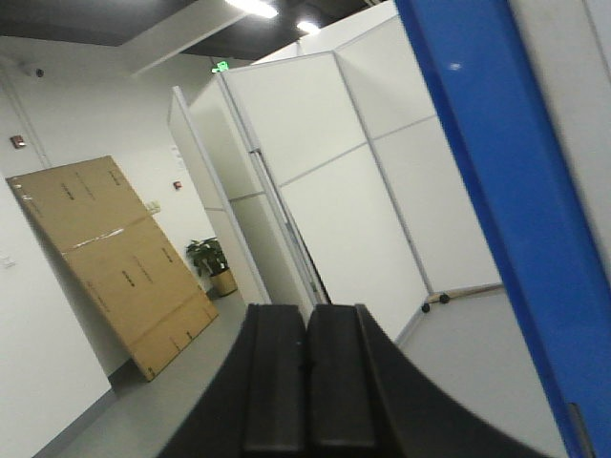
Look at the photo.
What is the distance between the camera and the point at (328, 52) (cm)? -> approximately 285.2 cm
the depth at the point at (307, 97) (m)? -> approximately 2.646 m
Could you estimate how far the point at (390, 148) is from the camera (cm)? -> approximately 289.5 cm
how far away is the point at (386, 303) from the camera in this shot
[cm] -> approximately 277.2 cm
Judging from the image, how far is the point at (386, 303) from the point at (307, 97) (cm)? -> approximately 127.5 cm
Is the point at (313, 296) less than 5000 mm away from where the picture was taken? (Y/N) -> Y
